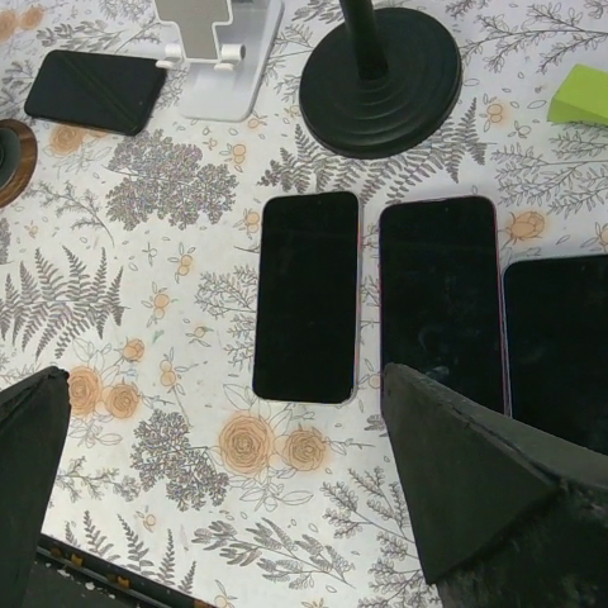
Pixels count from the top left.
Picture-wise, does getting the glossy black smartphone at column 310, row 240 to the floral table cover at column 228, row 490 require moving it down or up?
Answer: down
Would you say the gripper sits to the left of the glossy black smartphone? Write 1 for yes and 0 for no.
Answer: 1
Will moving the gripper forward by 30 mm overshoot the floral table cover at column 228, row 490 at the fingertips? Write 1 for yes and 0 for no.
Answer: 0
